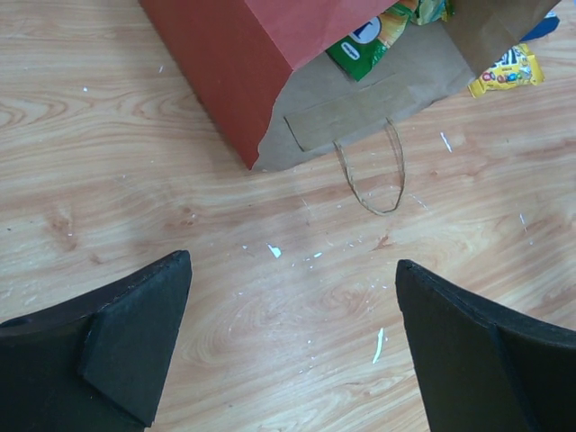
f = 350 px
is it lined up with the paper bag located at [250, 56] within 26 mm or not
A) Yes
B) No
-> B
How far past the fingertips, in the pointing direction, is the paper bag?
A) 110 mm
B) 46 mm
C) 71 mm
-> A
How far are the fingers' ends from the green packet located at [363, 49]?
A) 156 mm
B) 309 mm
-> B
